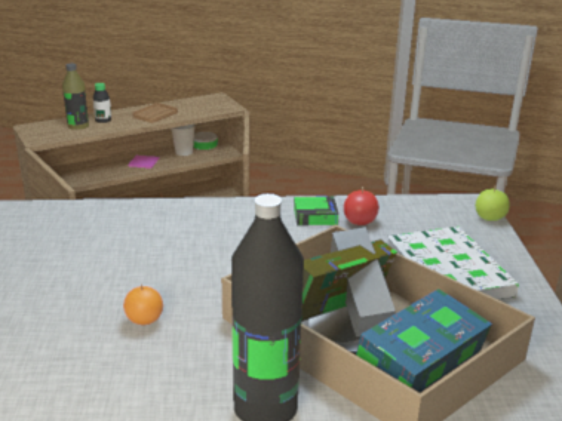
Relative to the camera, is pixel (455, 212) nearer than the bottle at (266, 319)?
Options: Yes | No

No

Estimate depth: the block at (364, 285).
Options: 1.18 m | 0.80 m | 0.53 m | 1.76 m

1.18 m

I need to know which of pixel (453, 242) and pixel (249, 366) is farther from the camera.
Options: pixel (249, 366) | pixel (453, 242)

pixel (453, 242)

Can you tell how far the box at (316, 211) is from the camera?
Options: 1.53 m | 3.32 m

1.53 m

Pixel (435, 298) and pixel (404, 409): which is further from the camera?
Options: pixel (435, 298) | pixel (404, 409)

pixel (435, 298)

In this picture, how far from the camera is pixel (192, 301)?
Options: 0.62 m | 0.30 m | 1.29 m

1.29 m

